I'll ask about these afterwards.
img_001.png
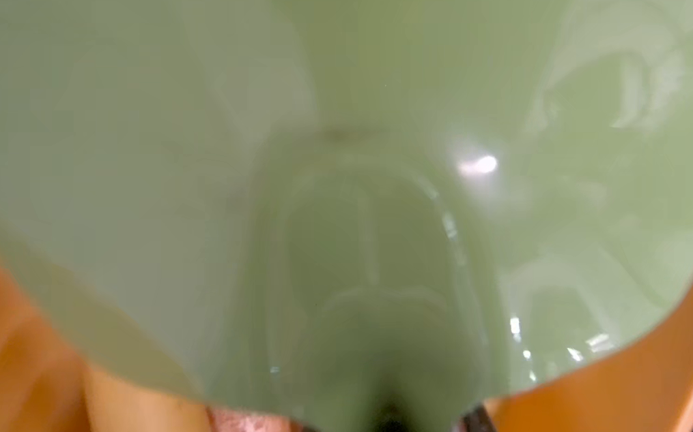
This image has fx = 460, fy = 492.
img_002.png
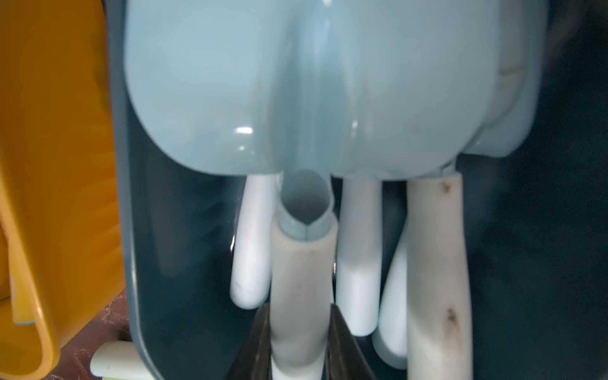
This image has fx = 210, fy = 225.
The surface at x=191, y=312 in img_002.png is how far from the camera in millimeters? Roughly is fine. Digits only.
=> 122
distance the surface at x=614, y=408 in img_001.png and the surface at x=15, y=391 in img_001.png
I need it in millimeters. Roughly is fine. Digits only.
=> 150
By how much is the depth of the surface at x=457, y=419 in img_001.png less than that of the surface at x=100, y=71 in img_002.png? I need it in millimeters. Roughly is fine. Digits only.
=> 37
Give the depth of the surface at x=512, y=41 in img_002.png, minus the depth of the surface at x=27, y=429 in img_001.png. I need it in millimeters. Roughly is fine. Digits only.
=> -51
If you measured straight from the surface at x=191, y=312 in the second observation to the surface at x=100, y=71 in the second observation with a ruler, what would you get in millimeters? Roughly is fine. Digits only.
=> 130
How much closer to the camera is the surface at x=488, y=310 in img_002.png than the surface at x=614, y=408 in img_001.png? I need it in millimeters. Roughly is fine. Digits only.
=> 24
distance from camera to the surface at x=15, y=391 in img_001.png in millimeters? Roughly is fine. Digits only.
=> 121
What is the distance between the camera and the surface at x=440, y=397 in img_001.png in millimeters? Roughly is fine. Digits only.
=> 75
